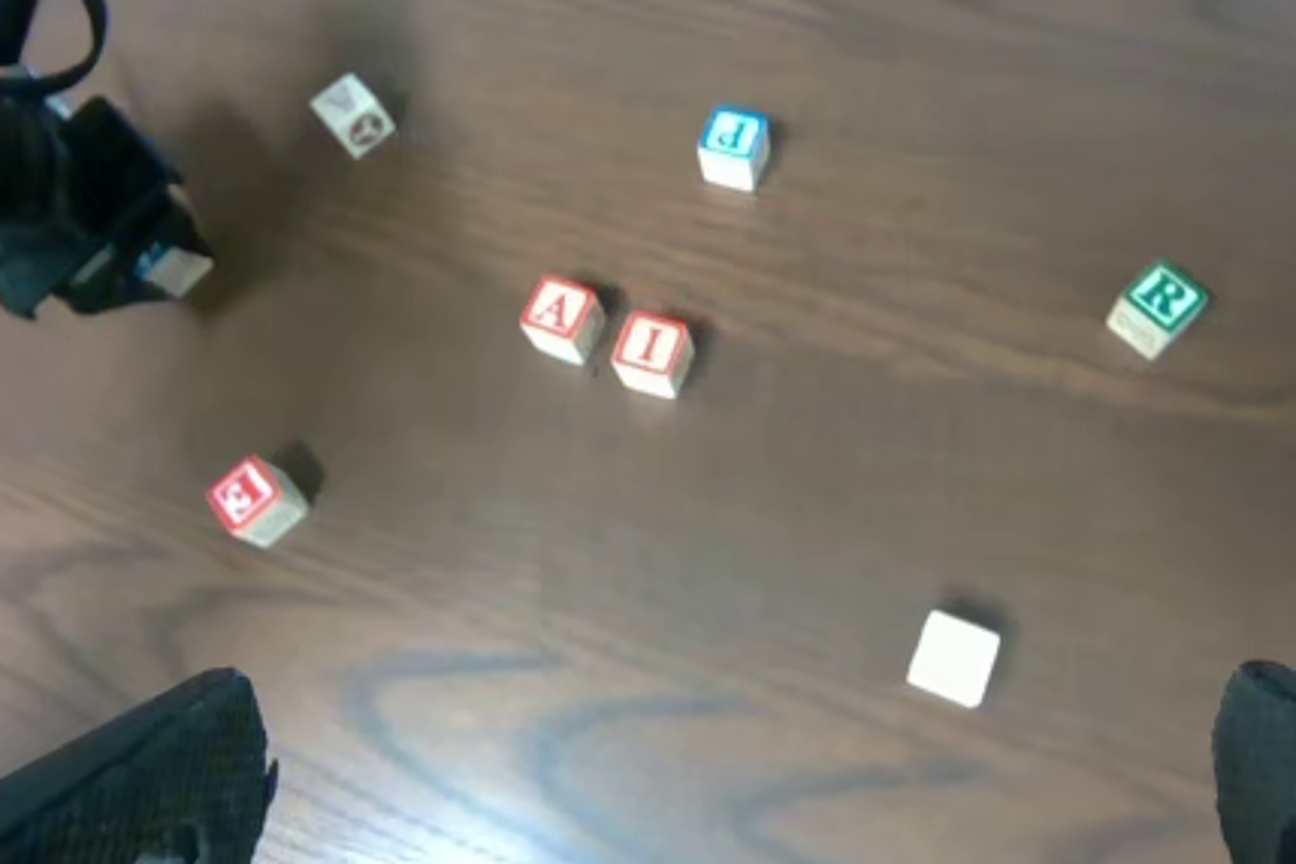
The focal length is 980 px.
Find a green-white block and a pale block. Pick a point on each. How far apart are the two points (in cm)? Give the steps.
Green-white block: at (1161, 303), depth ≈ 46.5 cm
Pale block: at (657, 342), depth ≈ 48.6 cm
Difference across the image ≈ 24.2 cm
Depth difference = 48.6 − 46.5 = 2.1 cm
Distance = √(difference across the image² + depth difference²) = √(24.2² + 2.1²) = 24.3 cm
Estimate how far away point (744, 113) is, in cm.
53.0
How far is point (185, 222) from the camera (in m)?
0.51
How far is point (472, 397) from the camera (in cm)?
52.0
